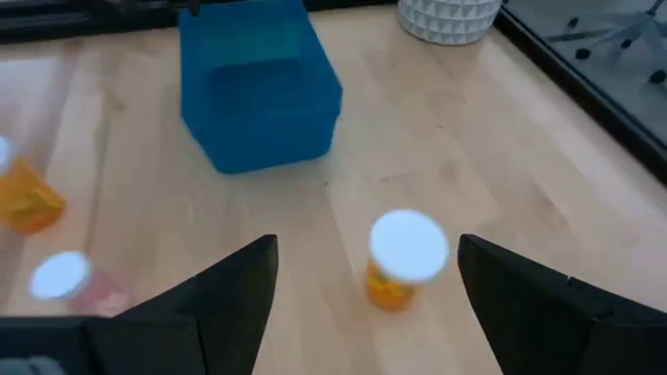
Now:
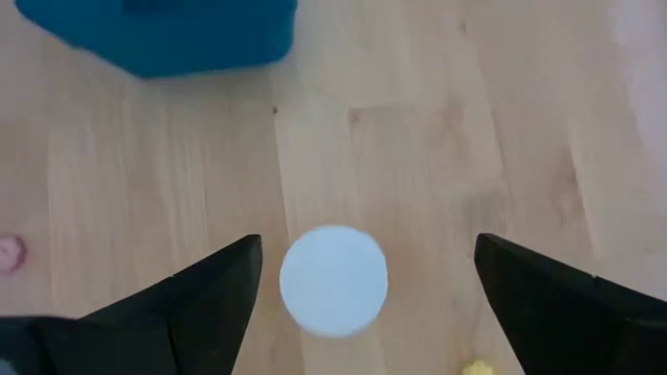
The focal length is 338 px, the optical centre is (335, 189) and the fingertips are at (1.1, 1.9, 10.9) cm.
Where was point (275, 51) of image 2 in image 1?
[321, 147]
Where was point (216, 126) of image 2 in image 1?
[283, 197]
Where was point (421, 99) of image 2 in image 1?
[425, 167]
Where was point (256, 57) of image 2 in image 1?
[309, 153]
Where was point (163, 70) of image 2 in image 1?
[245, 164]
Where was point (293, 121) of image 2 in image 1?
[339, 189]
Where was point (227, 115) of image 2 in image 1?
[291, 190]
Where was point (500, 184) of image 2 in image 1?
[499, 212]
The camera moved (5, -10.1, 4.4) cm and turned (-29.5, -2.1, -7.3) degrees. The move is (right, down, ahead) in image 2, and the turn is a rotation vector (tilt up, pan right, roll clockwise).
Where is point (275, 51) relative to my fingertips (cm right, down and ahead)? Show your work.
Match in image 1: (321, 147)
Lens distortion: small
With the camera's turn undone = (321, 147) rotated by (29.5, 2.1, 7.3) degrees = (352, -62)
Disparity in y = -62 - 51 = -113 px
Pixels from centre = -62 - 189 = -251 px
Depth = (focal length * move down - pixels from centre * move ahead) / disparity = (338 * (-10.1) - (-251) * 4.4) / (-113) = (-3413.8 - (-1104.4)) / (-113) = -2309.4 / (-113) = 20.4 cm
Right of the camera = (x - centre x) * depth / focal length = (275 - 335) * 20.4 / 338 = -3.6 cm
Down from the camera = (y - centre y) * depth / focal length = (51 - 189) * 20.4 / 338 = -8.3 cm
From the fingertips = (right, down, depth) - fingertips = (-3.6, -8.3, 20.4) - (1.1, 1.9, 10.9) = (-4.7, -10.2, 9.5) cm
Would the fingertips close on that exact spot? no
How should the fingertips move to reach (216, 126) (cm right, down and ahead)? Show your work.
Match in image 1: (283, 197)
Lens distortion: small
With the camera's turn undone = (283, 197) rotated by (29.5, 2.1, 7.3) degrees = (301, 2)
Disparity in y = 2 - 126 = -124 px
Pixels from centre = 2 - 189 = -187 px
Depth = (focal length * move down - pixels from centre * move ahead) / disparity = (338 * (-10.1) - (-187) * 4.4) / (-124) = (-3413.8 - (-822.8)) / (-124) = -2591 / (-124) = 20.9 cm
Right of the camera = (x - centre x) * depth / focal length = (216 - 335) * 20.9 / 338 = -7.4 cm
Down from the camera = (y - centre y) * depth / focal length = (126 - 189) * 20.9 / 338 = -3.9 cm
From the fingertips = (right, down, depth) - fingertips = (-7.4, -3.9, 20.9) - (1.1, 1.9, 10.9) = (-8.5, -5.8, 10.0) cm
Would the fingertips close on that exact spot? no
